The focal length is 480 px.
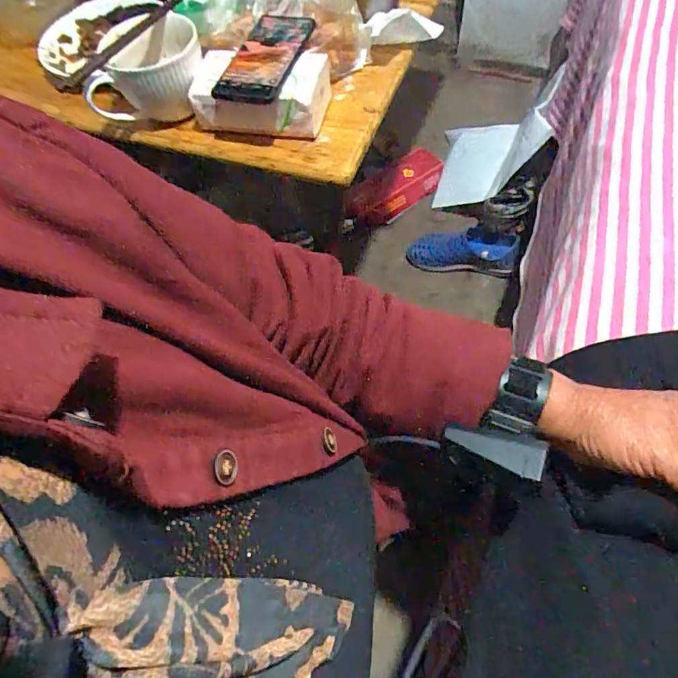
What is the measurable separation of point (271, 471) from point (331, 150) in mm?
481

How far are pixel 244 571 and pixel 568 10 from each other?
1704 millimetres

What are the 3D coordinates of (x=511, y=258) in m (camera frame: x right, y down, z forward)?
(0.412, -0.191, 1.137)

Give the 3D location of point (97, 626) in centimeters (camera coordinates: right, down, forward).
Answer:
(-8.2, 9.8, 16.2)

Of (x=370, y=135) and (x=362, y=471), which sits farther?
(x=370, y=135)

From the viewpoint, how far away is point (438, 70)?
126.3 centimetres

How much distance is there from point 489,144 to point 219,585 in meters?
1.37

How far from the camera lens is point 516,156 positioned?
1105 millimetres

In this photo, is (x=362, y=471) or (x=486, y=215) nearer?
(x=362, y=471)

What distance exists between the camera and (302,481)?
264 millimetres

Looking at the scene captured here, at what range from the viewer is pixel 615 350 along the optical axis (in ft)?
1.35

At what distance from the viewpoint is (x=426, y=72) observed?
1278 mm

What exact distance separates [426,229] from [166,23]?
831 mm

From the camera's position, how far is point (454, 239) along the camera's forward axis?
46.70 inches

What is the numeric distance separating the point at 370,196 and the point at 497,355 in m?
1.05

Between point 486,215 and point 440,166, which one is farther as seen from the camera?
point 440,166

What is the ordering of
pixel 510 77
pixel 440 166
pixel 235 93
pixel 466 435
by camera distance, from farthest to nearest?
pixel 510 77 → pixel 440 166 → pixel 235 93 → pixel 466 435

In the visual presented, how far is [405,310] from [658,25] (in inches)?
23.46

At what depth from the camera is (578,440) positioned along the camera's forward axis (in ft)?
1.05

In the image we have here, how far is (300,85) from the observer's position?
0.59m

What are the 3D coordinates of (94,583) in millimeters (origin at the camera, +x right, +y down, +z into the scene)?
(-84, 84, 164)

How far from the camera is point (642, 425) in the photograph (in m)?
0.30

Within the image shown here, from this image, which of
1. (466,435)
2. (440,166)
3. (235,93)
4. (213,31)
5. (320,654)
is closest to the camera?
(320,654)
